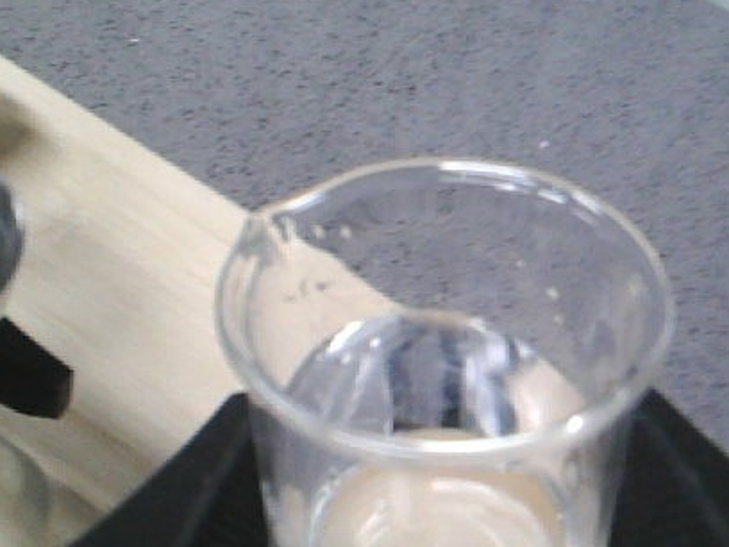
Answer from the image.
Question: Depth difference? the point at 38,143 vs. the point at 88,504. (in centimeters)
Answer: 7.3

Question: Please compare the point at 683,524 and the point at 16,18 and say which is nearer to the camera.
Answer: point at 683,524

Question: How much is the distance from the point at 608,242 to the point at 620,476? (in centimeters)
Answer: 7.3

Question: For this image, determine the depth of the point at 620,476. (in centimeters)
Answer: 10.4

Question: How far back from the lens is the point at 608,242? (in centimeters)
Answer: 16.8

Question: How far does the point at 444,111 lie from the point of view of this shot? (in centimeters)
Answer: 42.1

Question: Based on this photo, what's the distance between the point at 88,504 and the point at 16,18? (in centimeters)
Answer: 24.1

